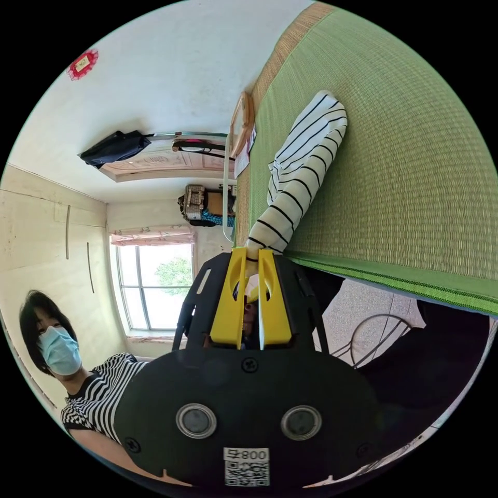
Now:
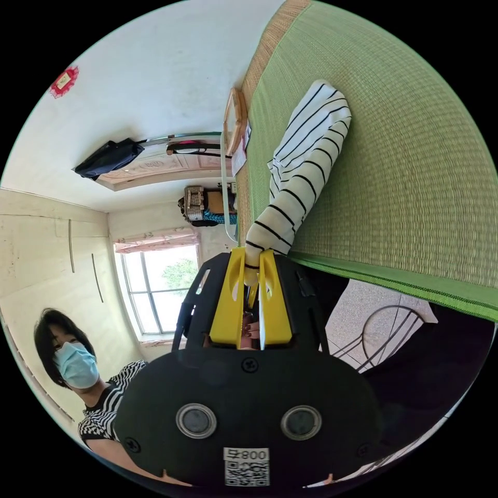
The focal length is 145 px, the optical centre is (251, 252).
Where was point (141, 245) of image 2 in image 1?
[137, 239]
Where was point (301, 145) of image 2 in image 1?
[300, 150]
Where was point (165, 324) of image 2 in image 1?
[154, 321]
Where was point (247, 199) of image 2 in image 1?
[246, 201]
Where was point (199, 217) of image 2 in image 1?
[198, 216]
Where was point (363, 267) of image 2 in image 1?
[351, 263]
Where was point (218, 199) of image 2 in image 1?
[217, 200]
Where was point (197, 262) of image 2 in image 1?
[191, 262]
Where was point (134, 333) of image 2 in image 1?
[122, 327]
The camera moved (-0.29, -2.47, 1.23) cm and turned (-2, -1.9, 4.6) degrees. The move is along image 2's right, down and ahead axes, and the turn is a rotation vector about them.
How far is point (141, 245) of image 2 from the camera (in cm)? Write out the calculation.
In image 1: (137, 239)
Lens distortion: too large to triangulate
Estimated depth ~ 261.6 cm
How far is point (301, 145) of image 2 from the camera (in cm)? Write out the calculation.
In image 1: (300, 150)
Lens distortion: too large to triangulate
Estimated depth ~ 25.5 cm
